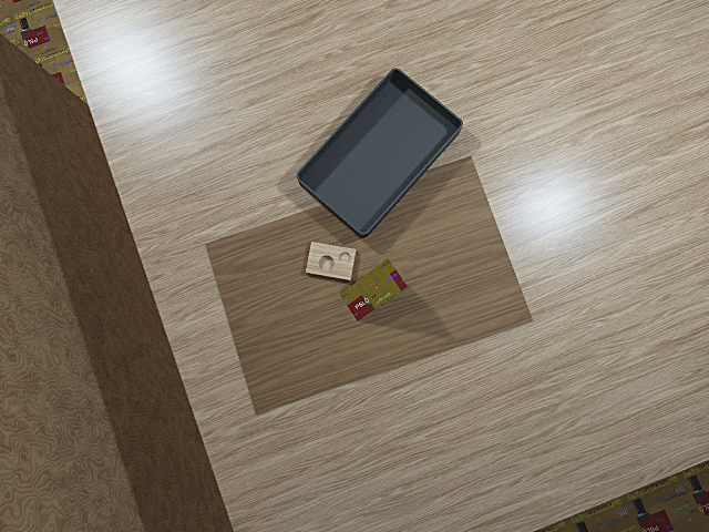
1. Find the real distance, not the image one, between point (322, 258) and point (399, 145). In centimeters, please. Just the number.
22
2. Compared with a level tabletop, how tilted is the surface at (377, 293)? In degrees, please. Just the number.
42
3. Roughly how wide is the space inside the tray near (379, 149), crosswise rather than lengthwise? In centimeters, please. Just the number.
14
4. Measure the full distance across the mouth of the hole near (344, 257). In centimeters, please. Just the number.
2
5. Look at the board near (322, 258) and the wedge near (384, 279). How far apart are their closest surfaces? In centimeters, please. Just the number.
1
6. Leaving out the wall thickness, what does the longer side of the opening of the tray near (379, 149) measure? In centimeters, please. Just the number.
23
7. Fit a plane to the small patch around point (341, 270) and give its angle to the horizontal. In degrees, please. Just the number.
0
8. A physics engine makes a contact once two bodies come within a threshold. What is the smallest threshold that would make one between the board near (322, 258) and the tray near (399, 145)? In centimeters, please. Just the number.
2
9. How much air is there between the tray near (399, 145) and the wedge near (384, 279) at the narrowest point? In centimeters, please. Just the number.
5
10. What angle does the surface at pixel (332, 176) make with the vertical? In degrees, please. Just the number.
90
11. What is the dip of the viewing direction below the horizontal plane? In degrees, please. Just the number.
83
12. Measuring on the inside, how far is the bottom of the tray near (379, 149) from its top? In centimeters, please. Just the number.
3
